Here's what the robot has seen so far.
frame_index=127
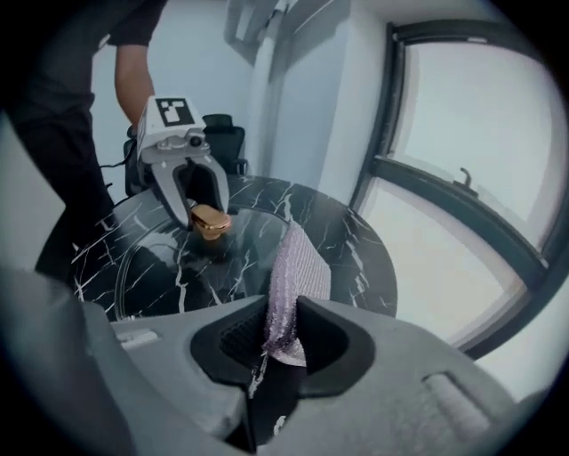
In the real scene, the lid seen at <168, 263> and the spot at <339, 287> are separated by 0.25 m, point to point.
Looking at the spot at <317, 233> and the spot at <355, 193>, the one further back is the spot at <355, 193>.
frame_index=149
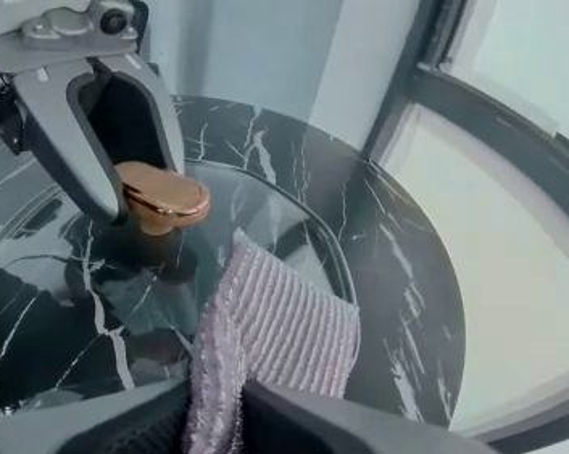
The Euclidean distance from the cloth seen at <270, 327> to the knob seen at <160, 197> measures 0.09 m.
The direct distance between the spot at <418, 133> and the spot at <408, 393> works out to 0.75 m.
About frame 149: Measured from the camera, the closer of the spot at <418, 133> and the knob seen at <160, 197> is the knob seen at <160, 197>.
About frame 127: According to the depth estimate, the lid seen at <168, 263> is 0.16 m from the camera.
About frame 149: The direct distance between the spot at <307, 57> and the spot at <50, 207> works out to 0.59 m.
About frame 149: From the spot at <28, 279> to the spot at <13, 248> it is 0.04 m.
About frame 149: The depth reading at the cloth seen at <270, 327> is 0.11 m.
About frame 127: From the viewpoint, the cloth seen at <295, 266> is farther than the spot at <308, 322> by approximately 0.04 m.
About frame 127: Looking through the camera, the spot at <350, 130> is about 0.47 m away.
